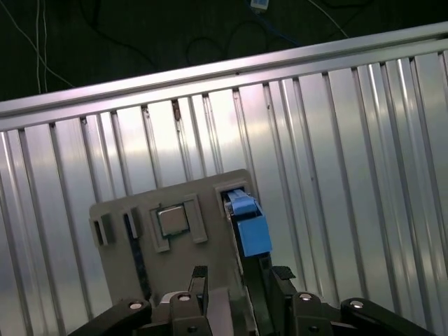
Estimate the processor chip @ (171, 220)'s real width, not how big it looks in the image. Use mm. about 33 millimetres
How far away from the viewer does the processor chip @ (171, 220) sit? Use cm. about 34 centimetres
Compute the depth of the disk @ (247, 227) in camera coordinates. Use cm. about 20 centimetres
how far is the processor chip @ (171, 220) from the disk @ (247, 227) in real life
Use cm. about 16 centimetres
